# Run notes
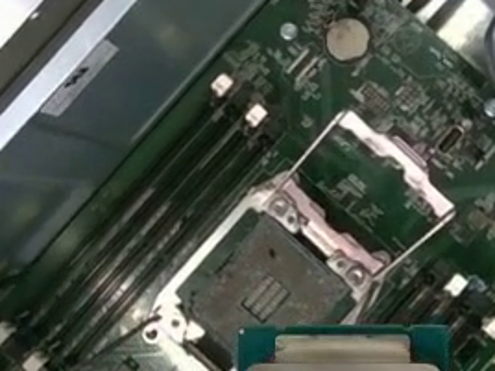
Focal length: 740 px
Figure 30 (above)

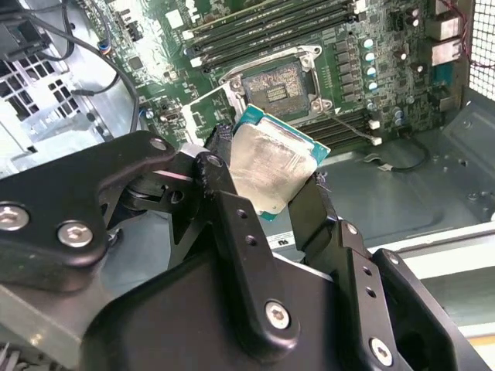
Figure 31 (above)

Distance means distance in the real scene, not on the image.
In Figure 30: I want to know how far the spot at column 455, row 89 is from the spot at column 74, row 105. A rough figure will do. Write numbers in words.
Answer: Seven inches
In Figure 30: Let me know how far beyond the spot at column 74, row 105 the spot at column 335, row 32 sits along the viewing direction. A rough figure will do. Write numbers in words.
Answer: Three inches
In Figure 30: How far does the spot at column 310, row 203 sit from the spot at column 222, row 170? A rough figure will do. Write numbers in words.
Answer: Two inches
